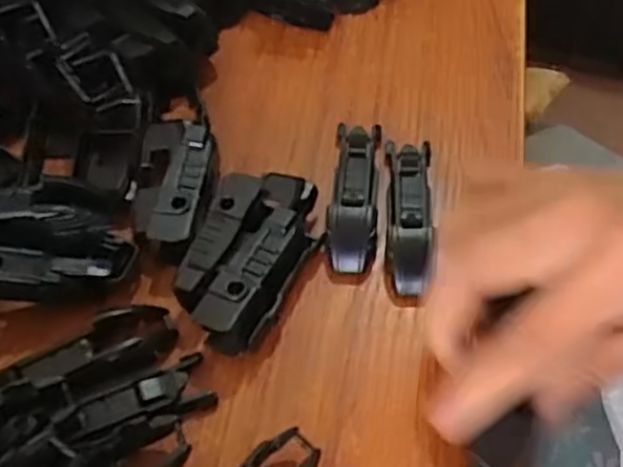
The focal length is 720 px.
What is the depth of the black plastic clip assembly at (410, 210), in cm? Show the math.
Edges: (409, 143), (408, 298)
Physical size ≈ 6.3 cm
Size in pixels = sqrt((409 - 408)^2 + (298 - 143)^2) = 155 px
Depth = focal length * physical size / size in pixels = 720 * 6.3 / 155 = 29.3 cm
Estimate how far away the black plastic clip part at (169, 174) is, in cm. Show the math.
Edges: (186, 120), (166, 243)
Physical size ≈ 4.8 cm
Size in pixels = sqrt((186 - 166)^2 + (243 - 120)^2) = 125 px
Depth = focal length * physical size / size in pixels = 720 * 4.8 / 125 = 27.6 cm
